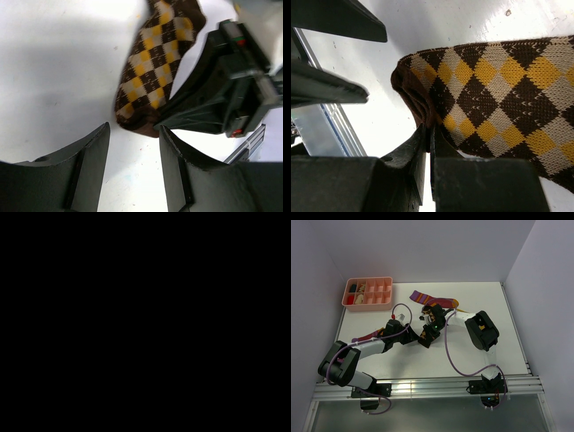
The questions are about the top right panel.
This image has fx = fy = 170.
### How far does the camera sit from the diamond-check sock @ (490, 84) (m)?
approximately 0.10 m

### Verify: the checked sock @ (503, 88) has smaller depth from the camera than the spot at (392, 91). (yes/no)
yes

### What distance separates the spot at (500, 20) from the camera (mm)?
approximately 94 mm

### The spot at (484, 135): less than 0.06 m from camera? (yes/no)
no

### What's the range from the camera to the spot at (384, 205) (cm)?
approximately 4 cm

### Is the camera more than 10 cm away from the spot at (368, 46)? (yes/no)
yes

